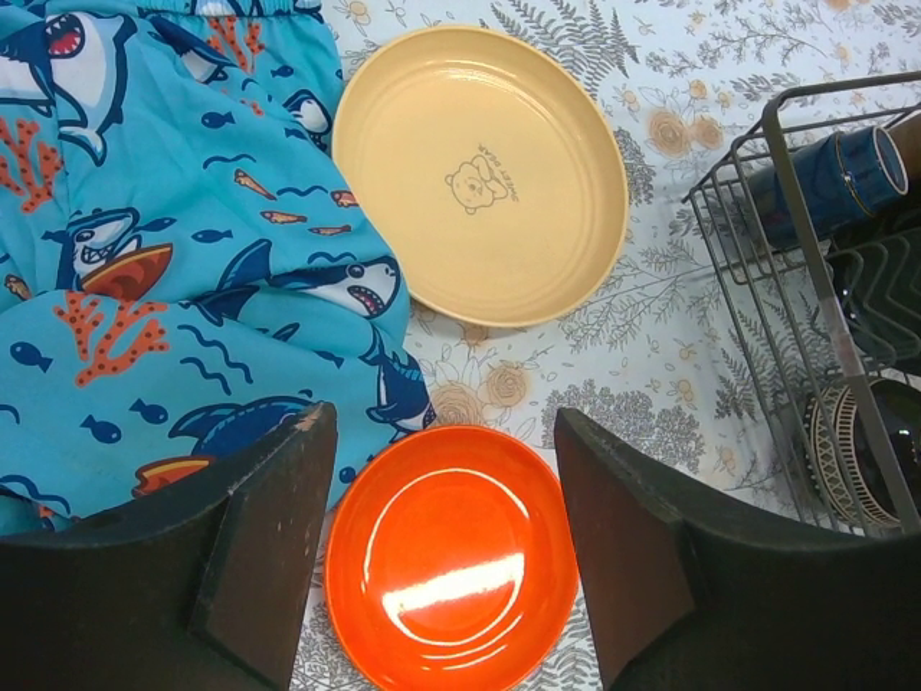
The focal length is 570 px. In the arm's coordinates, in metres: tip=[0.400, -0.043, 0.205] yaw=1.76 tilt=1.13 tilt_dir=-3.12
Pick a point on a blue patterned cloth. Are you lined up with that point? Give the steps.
Blue patterned cloth: at (203, 287)
Going straight down, the gripper lands at: (344, 447)
Gap right in the picture ≈ -0.072 m
Gap up in the picture ≈ 0.069 m
Picture right, in the arm's axes = (cos(yaw), sin(yaw)) = (cos(1.76), sin(1.76)) = (-0.188, 0.982)
Picture up, in the arm's axes = (-sin(yaw), cos(yaw)) = (-0.982, -0.188)
Move = gap right × picture right + gap up × picture up = -0.072 × (-0.188, 0.982) + 0.069 × (-0.982, -0.188) = (-0.054, -0.084) m
Goal = tip + move = (0.400, -0.043) + (-0.054, -0.084) = (0.346, -0.127) m
Length of the move = √((-0.054)² + (-0.084)²) = 0.100 m
Lined up (within 0.02 m)? 0.100 ≥ 0.02, so no
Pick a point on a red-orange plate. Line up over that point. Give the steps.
Red-orange plate: at (452, 579)
Going straight down, the gripper lands at: (344, 447)
Gap right in the picture ≈ 0.071 m
Gap up in the picture ≈ -0.072 m
Picture right, in the arm's axes = (cos(yaw), sin(yaw)) = (cos(1.76), sin(1.76)) = (-0.188, 0.982)
Picture up, in the arm's axes = (-sin(yaw), cos(yaw)) = (-0.982, -0.188)
Move = gap right × picture right + gap up × picture up = 0.071 × (-0.188, 0.982) + (-0.072) × (-0.982, -0.188) = (0.057, 0.083) m
Goal = tip + move = (0.400, -0.043) + (0.057, 0.083) = (0.457, 0.040) m
Length of the move = √(0.057² + 0.083²) = 0.101 m
Lined up before the move (within 0.02 m)? 0.101 ≥ 0.02, so no
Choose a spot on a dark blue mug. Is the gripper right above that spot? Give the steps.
Dark blue mug: at (852, 176)
Going straight down, the gripper lands at: (344, 447)
Gap right in the picture ≈ 0.304 m
Gap up in the picture ≈ 0.176 m
Picture right, in the arm's axes = (cos(yaw), sin(yaw)) = (cos(1.76), sin(1.76)) = (-0.188, 0.982)
Picture up, in the arm's axes = (-sin(yaw), cos(yaw)) = (-0.982, -0.188)
Move = gap right × picture right + gap up × picture up = 0.304 × (-0.188, 0.982) + 0.176 × (-0.982, -0.188) = (-0.230, 0.265) m
Goal = tip + move = (0.400, -0.043) + (-0.230, 0.265) = (0.170, 0.222) m
Length of the move = √((-0.230)² + 0.265²) = 0.351 m
Lined up (within 0.02 m)? 0.351 ≥ 0.02, so no
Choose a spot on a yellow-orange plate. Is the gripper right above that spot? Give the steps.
Yellow-orange plate: at (475, 151)
Going straight down, the gripper lands at: (344, 447)
Gap right in the picture ≈ 0.080 m
Gap up in the picture ≈ 0.198 m
Picture right, in the arm's axes = (cos(yaw), sin(yaw)) = (cos(1.76), sin(1.76)) = (-0.188, 0.982)
Picture up, in the arm's axes = (-sin(yaw), cos(yaw)) = (-0.982, -0.188)
Move = gap right × picture right + gap up × picture up = 0.080 × (-0.188, 0.982) + 0.198 × (-0.982, -0.188) = (-0.209, 0.041) m
Goal = tip + move = (0.400, -0.043) + (-0.209, 0.041) = (0.191, -0.002) m
Length of the move = √((-0.209)² + 0.041²) = 0.213 m
Lined up (within 0.02 m)? 0.213 ≥ 0.02, so no
